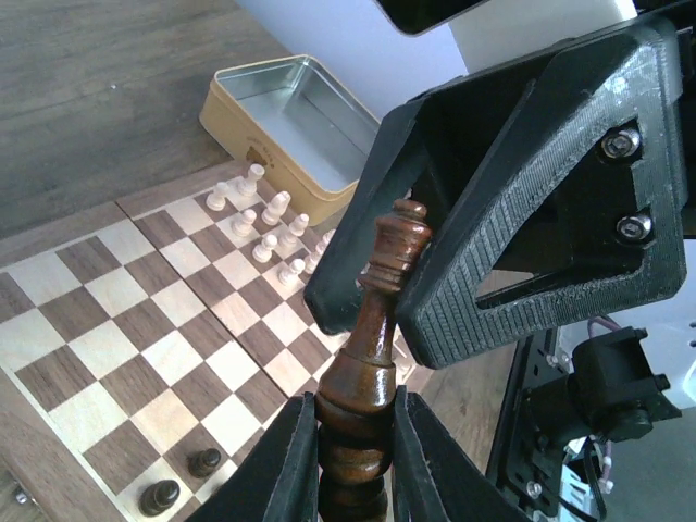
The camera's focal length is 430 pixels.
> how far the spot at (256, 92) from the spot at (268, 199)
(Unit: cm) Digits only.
19
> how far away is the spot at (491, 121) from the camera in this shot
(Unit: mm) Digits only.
128
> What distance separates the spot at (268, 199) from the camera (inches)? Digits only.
17
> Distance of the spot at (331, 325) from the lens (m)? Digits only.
0.11
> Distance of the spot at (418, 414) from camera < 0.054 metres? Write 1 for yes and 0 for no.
0
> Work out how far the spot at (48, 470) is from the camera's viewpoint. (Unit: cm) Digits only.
23
